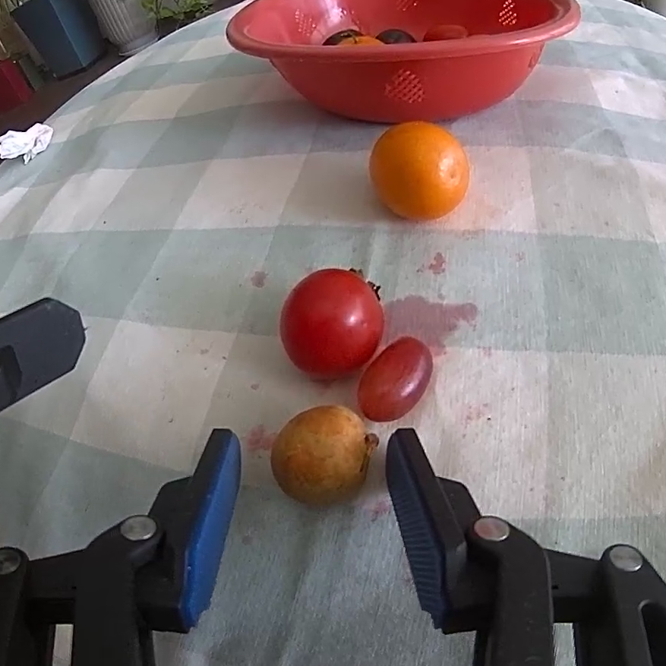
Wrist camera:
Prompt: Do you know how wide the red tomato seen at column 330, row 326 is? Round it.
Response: around 3 cm

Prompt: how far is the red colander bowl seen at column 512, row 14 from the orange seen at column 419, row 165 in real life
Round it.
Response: around 18 cm

